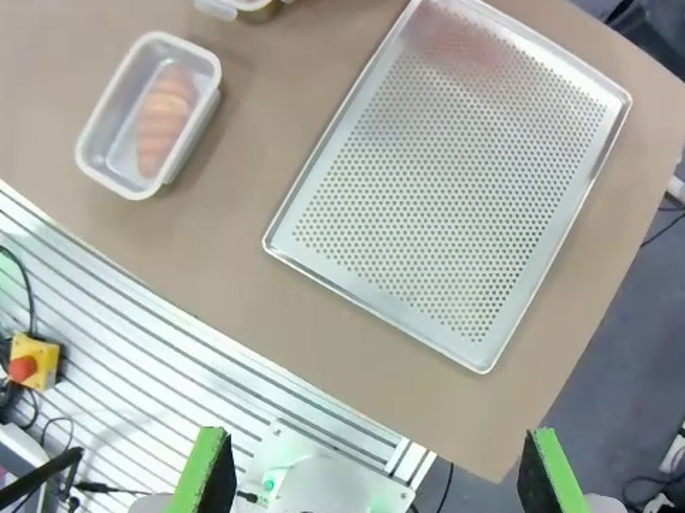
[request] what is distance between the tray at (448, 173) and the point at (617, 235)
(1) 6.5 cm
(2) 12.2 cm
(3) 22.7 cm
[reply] (3) 22.7 cm
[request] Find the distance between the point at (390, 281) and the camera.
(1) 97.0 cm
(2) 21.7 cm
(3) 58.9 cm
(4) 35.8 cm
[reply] (3) 58.9 cm
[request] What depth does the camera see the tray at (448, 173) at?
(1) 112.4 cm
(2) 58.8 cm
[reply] (2) 58.8 cm
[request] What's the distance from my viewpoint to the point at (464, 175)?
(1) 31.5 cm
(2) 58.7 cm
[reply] (2) 58.7 cm
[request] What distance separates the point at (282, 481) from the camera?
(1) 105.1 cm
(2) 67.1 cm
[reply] (2) 67.1 cm
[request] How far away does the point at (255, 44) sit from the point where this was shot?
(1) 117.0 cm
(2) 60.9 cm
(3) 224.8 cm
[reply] (2) 60.9 cm
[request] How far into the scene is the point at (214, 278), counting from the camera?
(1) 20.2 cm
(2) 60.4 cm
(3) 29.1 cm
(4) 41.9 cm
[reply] (2) 60.4 cm
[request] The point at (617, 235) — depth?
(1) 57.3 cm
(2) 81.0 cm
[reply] (1) 57.3 cm
